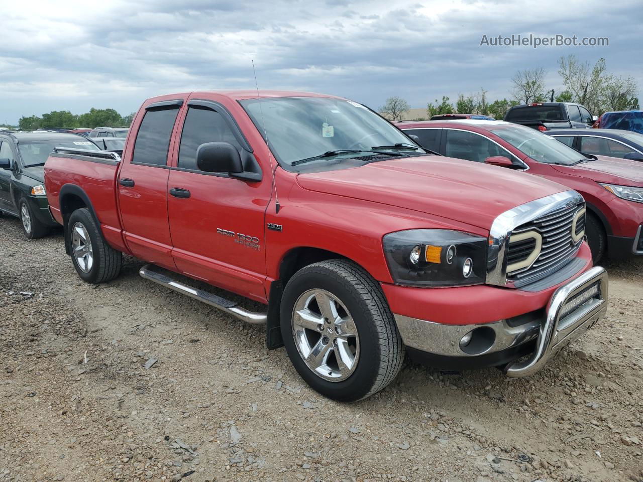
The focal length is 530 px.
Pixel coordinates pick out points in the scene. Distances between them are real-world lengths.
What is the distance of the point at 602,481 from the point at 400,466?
3.19ft

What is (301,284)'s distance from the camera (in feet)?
10.5

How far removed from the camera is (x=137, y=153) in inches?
186

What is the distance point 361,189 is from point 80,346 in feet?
8.82

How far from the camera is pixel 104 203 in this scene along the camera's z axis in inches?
201

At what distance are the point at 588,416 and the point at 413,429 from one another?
103 centimetres

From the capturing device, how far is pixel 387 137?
4301 millimetres

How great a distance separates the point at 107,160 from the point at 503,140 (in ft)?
14.8

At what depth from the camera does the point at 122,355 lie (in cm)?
405

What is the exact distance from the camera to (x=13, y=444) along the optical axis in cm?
297

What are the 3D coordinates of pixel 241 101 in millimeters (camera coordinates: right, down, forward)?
(-582, -1019, 3889)

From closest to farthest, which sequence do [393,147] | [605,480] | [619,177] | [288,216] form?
[605,480]
[288,216]
[393,147]
[619,177]

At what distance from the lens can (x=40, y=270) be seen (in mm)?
6402

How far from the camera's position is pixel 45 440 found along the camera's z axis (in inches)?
118

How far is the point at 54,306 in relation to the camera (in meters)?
5.12

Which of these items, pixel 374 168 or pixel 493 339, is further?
pixel 374 168

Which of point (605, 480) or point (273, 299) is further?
point (273, 299)

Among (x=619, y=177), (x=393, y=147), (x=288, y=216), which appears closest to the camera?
(x=288, y=216)

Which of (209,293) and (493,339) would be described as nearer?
(493,339)

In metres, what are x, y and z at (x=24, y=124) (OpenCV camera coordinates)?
(-35.23, -13.81, 63.19)

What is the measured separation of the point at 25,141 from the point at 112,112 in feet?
193

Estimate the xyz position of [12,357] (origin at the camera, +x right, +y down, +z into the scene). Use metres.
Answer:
(-2.36, 0.89, 4.05)

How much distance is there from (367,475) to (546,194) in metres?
1.91
